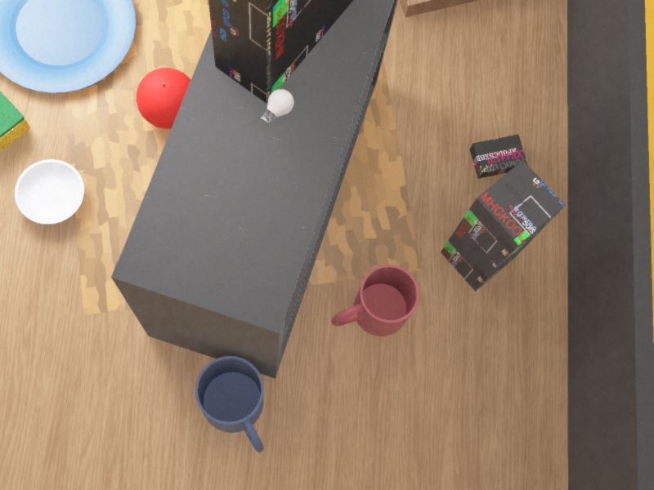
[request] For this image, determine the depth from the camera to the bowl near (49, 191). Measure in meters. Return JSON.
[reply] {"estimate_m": 1.27}
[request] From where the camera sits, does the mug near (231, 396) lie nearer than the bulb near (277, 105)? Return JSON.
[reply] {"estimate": false}
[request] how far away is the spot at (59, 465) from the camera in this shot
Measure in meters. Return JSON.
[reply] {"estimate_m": 1.18}
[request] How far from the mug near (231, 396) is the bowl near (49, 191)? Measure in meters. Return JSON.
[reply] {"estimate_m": 0.36}
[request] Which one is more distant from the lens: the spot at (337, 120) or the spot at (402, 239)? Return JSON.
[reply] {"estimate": "spot at (402, 239)"}
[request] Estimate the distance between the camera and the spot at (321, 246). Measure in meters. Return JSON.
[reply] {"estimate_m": 1.28}
